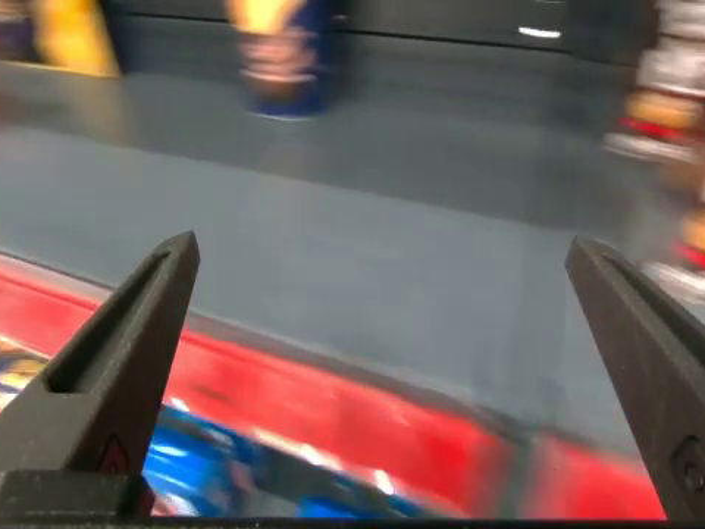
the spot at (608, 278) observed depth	105 millimetres
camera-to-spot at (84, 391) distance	80 millimetres
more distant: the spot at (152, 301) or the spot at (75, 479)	the spot at (152, 301)
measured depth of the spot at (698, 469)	77 millimetres
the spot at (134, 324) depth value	91 millimetres
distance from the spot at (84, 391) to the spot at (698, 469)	101 millimetres
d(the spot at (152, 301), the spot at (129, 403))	21 millimetres
